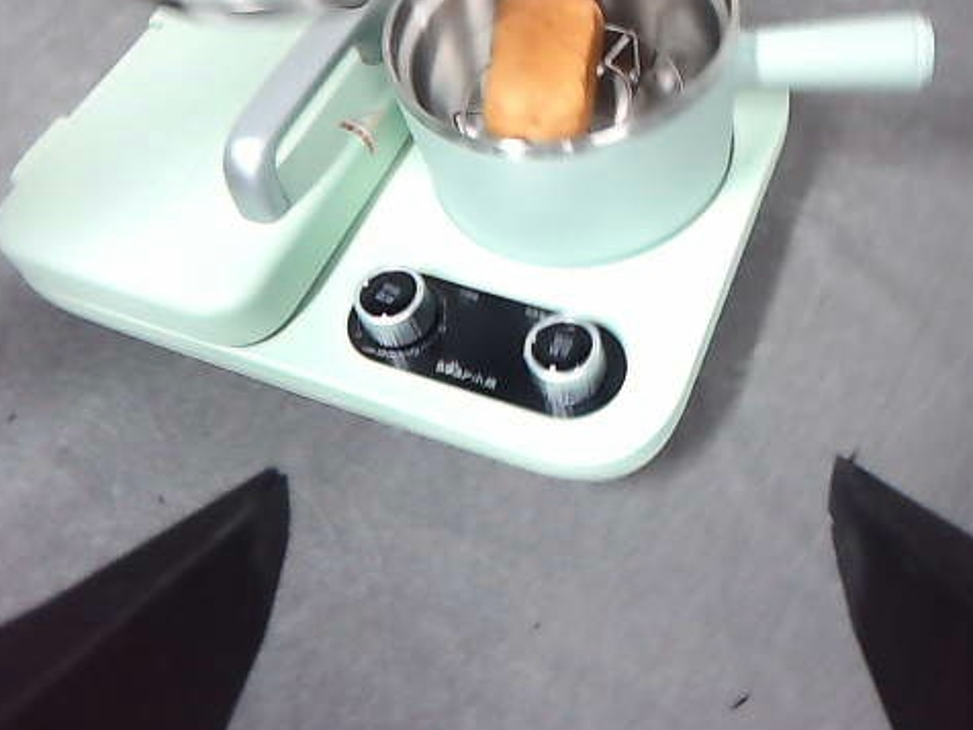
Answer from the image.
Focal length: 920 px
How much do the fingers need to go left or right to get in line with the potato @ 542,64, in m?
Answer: left: 0.007 m
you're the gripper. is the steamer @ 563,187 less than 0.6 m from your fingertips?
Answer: yep
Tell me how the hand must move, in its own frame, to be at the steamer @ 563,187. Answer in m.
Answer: right: 0.002 m, down: 0.032 m and forward: 0.265 m
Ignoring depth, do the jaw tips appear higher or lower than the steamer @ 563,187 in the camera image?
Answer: lower
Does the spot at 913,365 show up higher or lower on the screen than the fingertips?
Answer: higher
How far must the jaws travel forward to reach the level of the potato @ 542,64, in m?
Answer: about 0.296 m
